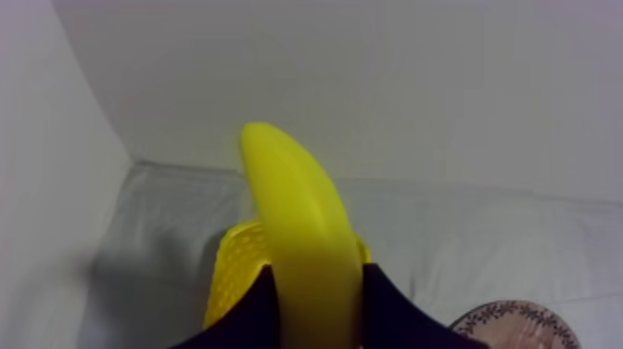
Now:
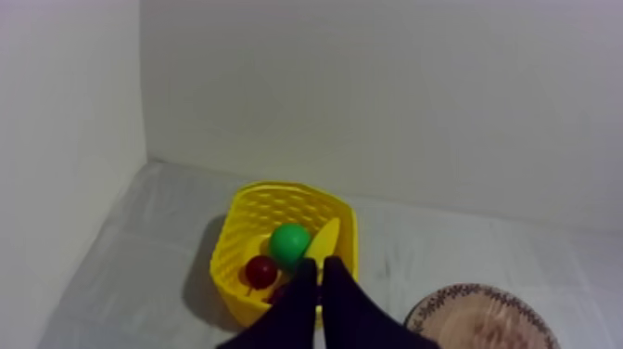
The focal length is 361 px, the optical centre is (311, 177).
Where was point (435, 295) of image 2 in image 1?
[465, 322]
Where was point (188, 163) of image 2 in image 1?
[178, 162]
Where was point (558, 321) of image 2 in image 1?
[592, 337]
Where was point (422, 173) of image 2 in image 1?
[460, 162]
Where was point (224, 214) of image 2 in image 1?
[224, 231]
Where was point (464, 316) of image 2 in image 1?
[493, 343]
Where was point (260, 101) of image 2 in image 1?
[246, 97]
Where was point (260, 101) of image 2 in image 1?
[245, 97]
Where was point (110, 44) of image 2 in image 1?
[35, 79]
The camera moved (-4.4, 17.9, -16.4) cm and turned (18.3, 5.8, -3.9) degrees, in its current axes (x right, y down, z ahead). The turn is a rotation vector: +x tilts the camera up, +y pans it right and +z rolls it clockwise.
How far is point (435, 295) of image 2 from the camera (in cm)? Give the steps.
In image 1: (465, 322)
Lens distortion: too large to triangulate
Depth by eye ≈ 57.8 cm
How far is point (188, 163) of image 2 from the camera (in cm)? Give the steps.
In image 1: (178, 162)
Lens distortion: too large to triangulate
Depth by eye ≈ 74.7 cm
